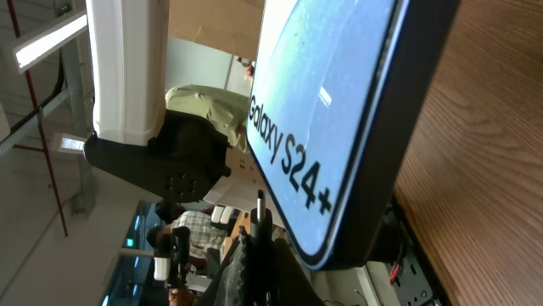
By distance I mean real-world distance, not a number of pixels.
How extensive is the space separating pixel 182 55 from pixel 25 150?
1.814m

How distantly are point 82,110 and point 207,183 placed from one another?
343.9 cm

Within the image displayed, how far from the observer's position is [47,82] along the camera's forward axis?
2681mm

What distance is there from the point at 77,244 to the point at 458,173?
3.910 meters

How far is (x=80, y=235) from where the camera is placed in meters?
3.254

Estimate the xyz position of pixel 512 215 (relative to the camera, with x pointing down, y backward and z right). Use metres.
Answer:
(0.074, -0.316, 0.283)

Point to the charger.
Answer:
[260,205]

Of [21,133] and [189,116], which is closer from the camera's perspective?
[189,116]

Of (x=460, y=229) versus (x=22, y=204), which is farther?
(x=22, y=204)

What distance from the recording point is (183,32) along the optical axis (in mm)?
710

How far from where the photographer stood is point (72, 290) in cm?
292.1

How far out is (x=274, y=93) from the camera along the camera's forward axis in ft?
0.238

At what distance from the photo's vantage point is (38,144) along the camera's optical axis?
278.1cm

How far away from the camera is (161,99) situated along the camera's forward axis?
0.888 ft

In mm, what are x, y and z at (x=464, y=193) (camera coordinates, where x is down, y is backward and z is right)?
(57, -376, 269)

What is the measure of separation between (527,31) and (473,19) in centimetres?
9.3

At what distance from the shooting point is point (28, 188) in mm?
2853

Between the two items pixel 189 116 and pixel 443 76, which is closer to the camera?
pixel 189 116
